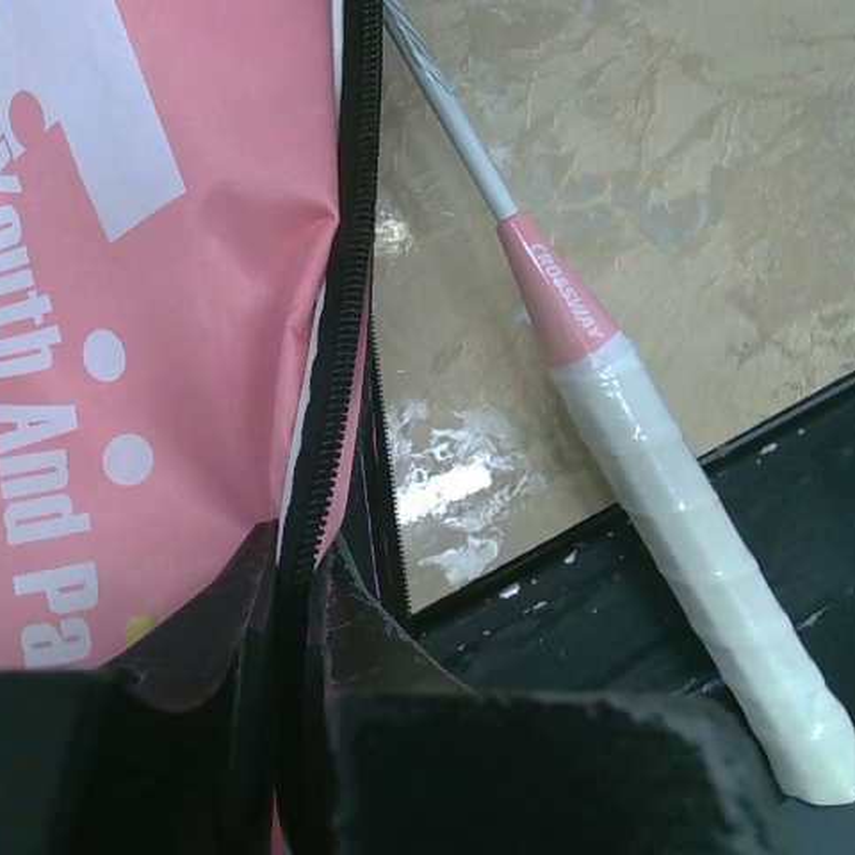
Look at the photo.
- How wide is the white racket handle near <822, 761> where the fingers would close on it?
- 2.5 centimetres.
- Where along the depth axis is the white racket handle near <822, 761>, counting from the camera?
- 21.2 centimetres.
